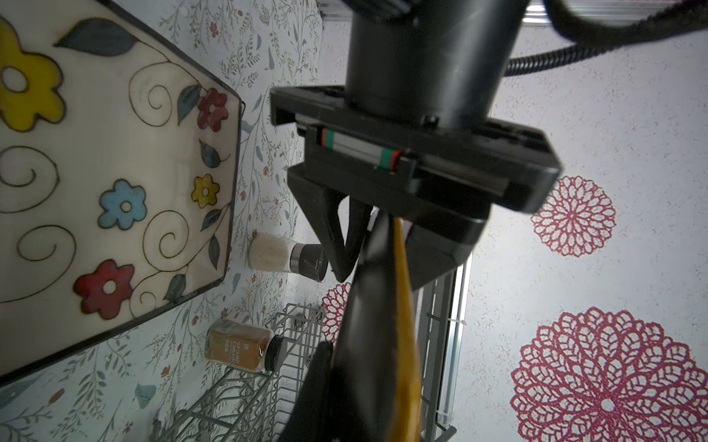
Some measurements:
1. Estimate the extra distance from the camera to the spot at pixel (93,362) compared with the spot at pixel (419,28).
146 millimetres
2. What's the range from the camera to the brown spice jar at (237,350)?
340 millimetres
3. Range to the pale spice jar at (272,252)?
421 millimetres
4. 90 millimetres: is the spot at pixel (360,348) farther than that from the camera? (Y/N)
N
